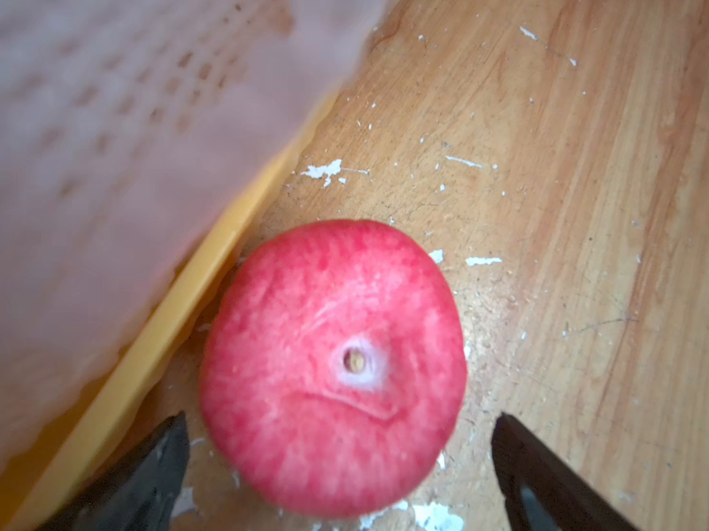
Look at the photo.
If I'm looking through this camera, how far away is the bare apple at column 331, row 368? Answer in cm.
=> Roughly 7.6 cm from the viewpoint.
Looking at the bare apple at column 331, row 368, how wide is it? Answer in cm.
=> It measures about 6.1 cm.
